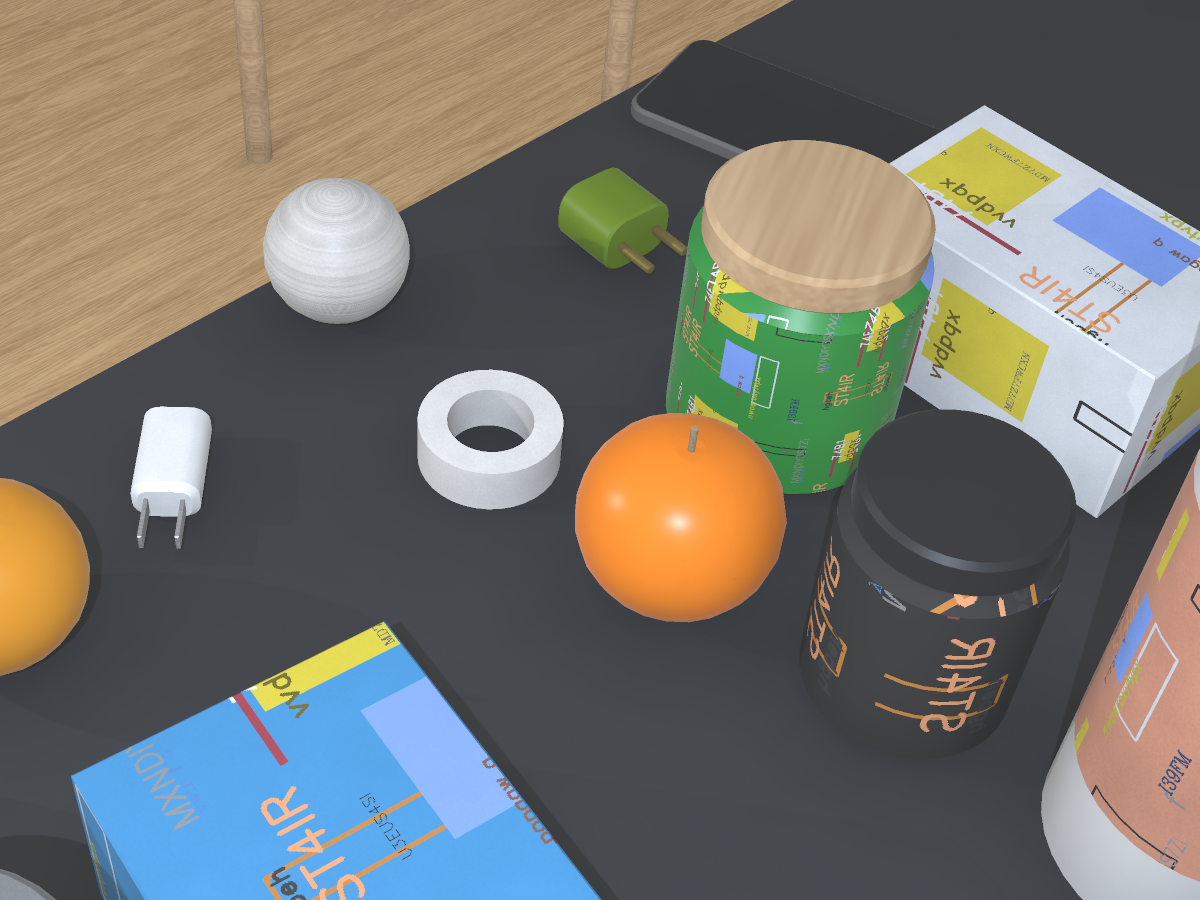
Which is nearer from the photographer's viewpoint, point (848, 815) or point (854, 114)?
point (848, 815)

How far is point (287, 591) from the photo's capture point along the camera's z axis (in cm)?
60.9

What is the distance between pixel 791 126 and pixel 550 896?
17.48 inches

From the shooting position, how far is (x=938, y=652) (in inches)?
20.99

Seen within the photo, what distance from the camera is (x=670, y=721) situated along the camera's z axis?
584 millimetres

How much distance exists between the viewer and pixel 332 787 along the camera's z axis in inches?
18.94

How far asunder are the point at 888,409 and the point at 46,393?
118.4 centimetres

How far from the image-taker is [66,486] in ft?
2.080

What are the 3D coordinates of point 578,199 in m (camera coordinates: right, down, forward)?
(-0.009, -0.104, 0.731)

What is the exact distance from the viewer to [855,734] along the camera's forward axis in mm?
575

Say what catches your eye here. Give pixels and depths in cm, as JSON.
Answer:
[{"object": "box", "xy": [1057, 304], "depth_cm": 63.2}]

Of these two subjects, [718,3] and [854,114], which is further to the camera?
[718,3]

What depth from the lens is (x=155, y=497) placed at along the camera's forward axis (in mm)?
617

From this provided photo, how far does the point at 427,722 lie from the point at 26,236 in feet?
4.713

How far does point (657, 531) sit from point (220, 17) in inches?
66.33

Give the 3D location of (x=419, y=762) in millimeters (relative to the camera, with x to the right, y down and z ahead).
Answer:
(-50, 87, 489)

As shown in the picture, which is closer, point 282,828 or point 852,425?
point 282,828

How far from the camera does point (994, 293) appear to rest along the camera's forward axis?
644 millimetres
